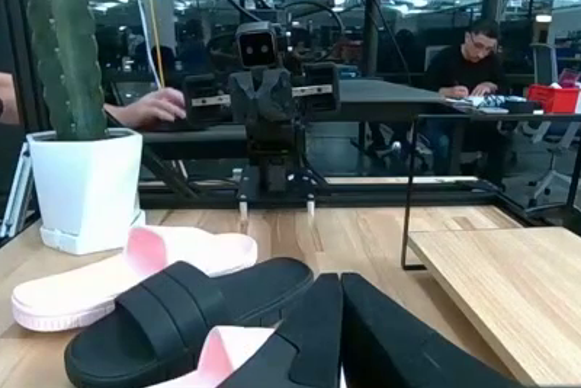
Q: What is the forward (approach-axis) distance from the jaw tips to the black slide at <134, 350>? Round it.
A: Approx. 21 cm.
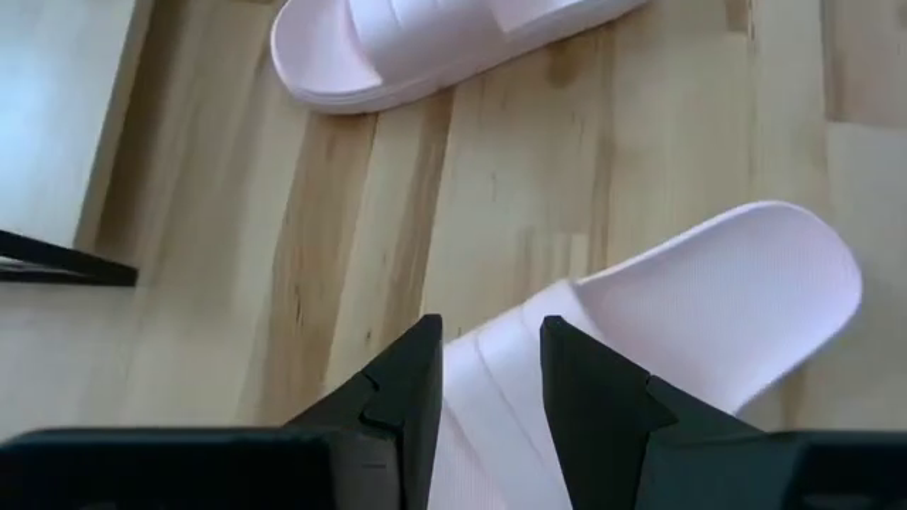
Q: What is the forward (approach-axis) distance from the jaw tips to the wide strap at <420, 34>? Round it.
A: Approx. 18 cm.
